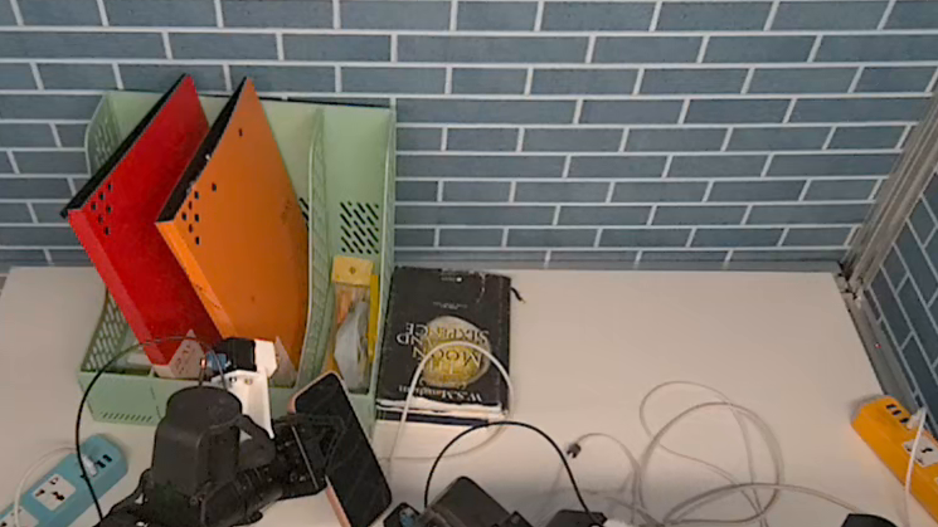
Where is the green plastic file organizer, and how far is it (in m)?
(117, 371), 1.117 m
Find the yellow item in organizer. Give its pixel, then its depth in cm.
(355, 286), 118.8 cm
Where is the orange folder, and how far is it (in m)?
(233, 218), 0.895 m
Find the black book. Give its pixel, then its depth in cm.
(446, 361), 110.2 cm
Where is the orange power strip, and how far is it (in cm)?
(890, 429), 104.4 cm
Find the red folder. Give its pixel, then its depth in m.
(115, 218), 0.887 m
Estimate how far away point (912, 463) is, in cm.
98.7
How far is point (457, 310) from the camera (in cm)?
115.4
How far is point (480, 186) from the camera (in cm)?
116.8
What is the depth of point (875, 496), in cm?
102.2
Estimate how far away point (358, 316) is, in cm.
111.9
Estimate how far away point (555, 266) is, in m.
1.279
